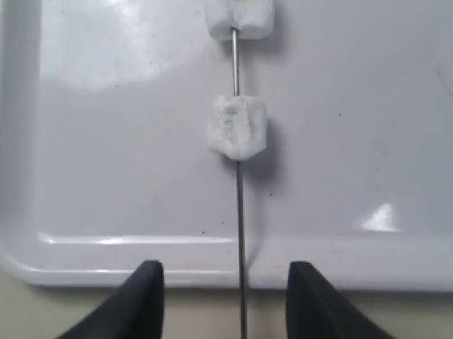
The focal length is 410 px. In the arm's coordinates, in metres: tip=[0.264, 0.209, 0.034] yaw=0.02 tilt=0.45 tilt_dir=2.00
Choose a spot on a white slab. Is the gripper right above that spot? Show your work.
White slab: at (371, 186)
Spot straight below the gripper: (244, 269)
Gap right in the image ≈ 0.049 m
Gap up in the image ≈ 0.033 m
Image right, in the arm's axes = (cos(yaw), sin(yaw)) = (cos(0.02), sin(0.02)) = (1.000, 0.020)
Image up, in the arm's axes = (-sin(yaw), cos(yaw)) = (-0.020, 1.000)
Move = gap right * image right + gap up * image up = 0.049 * (1.000, 0.020) + 0.033 * (-0.020, 1.000) = (0.048, 0.034) m
Goal = tip + move = (0.264, 0.209) + (0.048, 0.034) = (0.312, 0.243) m
Distance to move = sqrt(0.048^2 + 0.034^2) = 0.059 m
Lined up (within 0.02 m)? 0.059 >= 0.02, so no
